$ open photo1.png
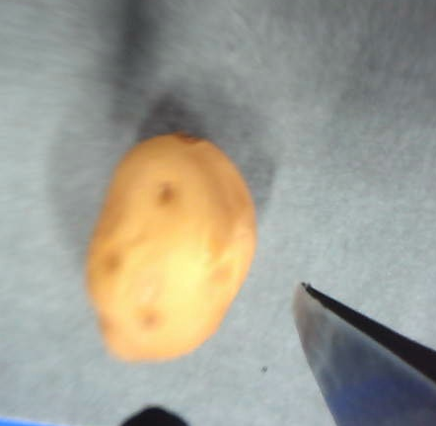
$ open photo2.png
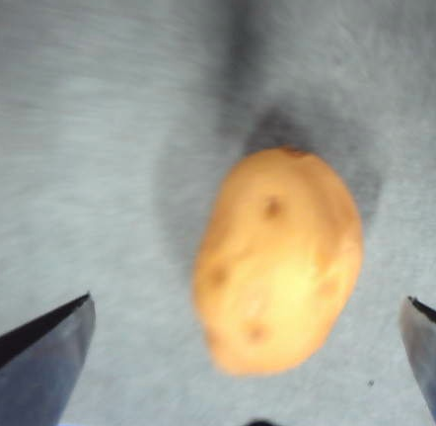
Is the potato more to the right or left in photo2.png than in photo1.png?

right

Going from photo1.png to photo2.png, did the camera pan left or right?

left

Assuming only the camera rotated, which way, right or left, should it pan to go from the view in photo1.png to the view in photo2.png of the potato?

left

